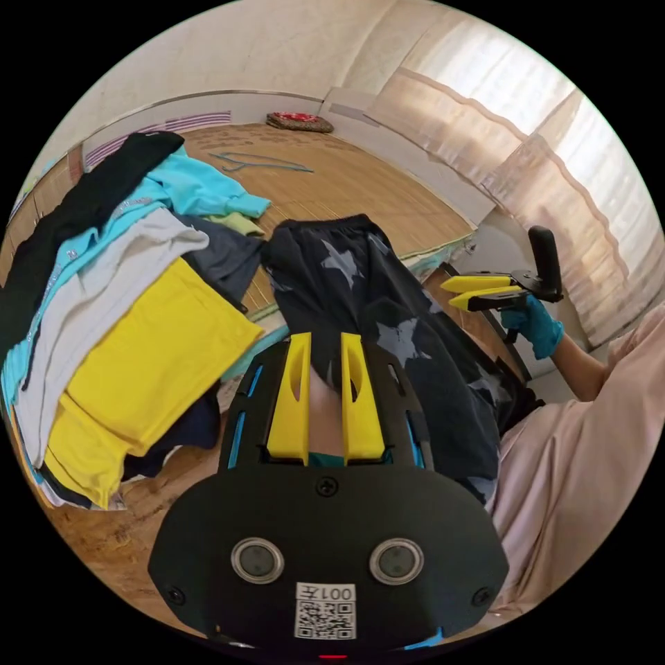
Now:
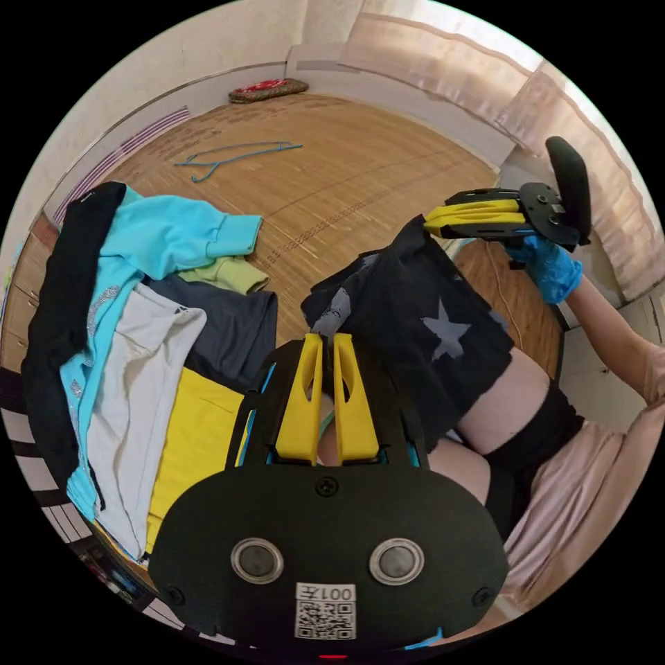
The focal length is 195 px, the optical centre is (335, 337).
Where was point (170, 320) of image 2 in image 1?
[183, 229]
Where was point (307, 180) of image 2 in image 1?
[311, 193]
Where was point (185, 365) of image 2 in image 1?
[181, 256]
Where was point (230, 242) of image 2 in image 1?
[244, 205]
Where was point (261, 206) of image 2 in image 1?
[272, 197]
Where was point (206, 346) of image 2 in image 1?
[201, 255]
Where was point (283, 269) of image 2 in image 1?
hidden
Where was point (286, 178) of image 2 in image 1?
[295, 187]
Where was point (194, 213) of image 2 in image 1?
[222, 183]
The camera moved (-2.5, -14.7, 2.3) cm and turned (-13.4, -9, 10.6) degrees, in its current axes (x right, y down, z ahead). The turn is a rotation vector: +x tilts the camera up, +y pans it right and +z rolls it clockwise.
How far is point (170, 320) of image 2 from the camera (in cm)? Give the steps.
Same point in image 1: (183, 229)
Lens distortion: too large to triangulate
Estimated depth ~ 18.2 cm
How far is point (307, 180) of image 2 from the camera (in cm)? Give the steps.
Same point in image 1: (311, 193)
Lens distortion: too large to triangulate
Estimated depth ~ 34.2 cm
